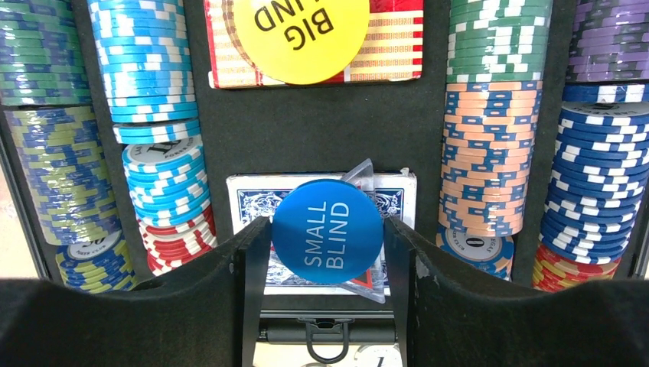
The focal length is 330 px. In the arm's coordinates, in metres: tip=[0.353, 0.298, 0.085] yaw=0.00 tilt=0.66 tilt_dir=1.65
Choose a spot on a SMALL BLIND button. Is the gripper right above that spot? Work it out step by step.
SMALL BLIND button: pixel (327, 241)
Going straight down, the gripper lands at: (327, 222)
Gap right in the picture ≈ 0.001 m
Gap up in the picture ≈ -0.007 m
Picture right, in the arm's axes = (cos(yaw), sin(yaw)) = (cos(0.00), sin(0.00)) = (1.000, 0.000)
Picture up, in the arm's axes = (-sin(yaw), cos(yaw)) = (0.000, 1.000)
Move = gap right * picture right + gap up * picture up = 0.001 * (1.000, 0.000) + (-0.007) * (0.000, 1.000) = (0.001, -0.007) m
Target = tip + move = (0.353, 0.298) + (0.001, -0.007) = (0.354, 0.291) m
Length of the move = sqrt(0.001^2 + (-0.007)^2) = 0.007 m
Lined up (within 0.02 m)? 0.007 < 0.02, so yes
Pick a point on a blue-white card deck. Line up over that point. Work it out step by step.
Blue-white card deck: pixel (252, 200)
Going straight down, the gripper lands at: (327, 222)
Gap right in the picture ≈ -0.036 m
Gap up in the picture ≈ 0.006 m
Picture right, in the arm's axes = (cos(yaw), sin(yaw)) = (cos(0.00), sin(0.00)) = (1.000, 0.000)
Picture up, in the arm's axes = (-sin(yaw), cos(yaw)) = (0.000, 1.000)
Move = gap right * picture right + gap up * picture up = -0.036 * (1.000, 0.000) + 0.006 * (0.000, 1.000) = (-0.036, 0.006) m
Target = tip + move = (0.353, 0.298) + (-0.036, 0.006) = (0.317, 0.304) m
Length of the move = sqrt((-0.036)^2 + 0.006^2) = 0.036 m
Lined up before moving (within 0.02 m)? 0.036 >= 0.02, so no
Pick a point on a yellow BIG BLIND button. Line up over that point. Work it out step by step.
Yellow BIG BLIND button: pixel (300, 30)
Going straight down, the gripper lands at: (327, 222)
Gap right in the picture ≈ -0.009 m
Gap up in the picture ≈ 0.077 m
Picture right, in the arm's axes = (cos(yaw), sin(yaw)) = (cos(0.00), sin(0.00)) = (1.000, 0.000)
Picture up, in the arm's axes = (-sin(yaw), cos(yaw)) = (0.000, 1.000)
Move = gap right * picture right + gap up * picture up = -0.009 * (1.000, 0.000) + 0.077 * (0.000, 1.000) = (-0.009, 0.077) m
Target = tip + move = (0.353, 0.298) + (-0.009, 0.077) = (0.344, 0.375) m
Length of the move = sqrt((-0.009)^2 + 0.077^2) = 0.078 m
Lined up before moving (within 0.02 m)? 0.078 >= 0.02, so no
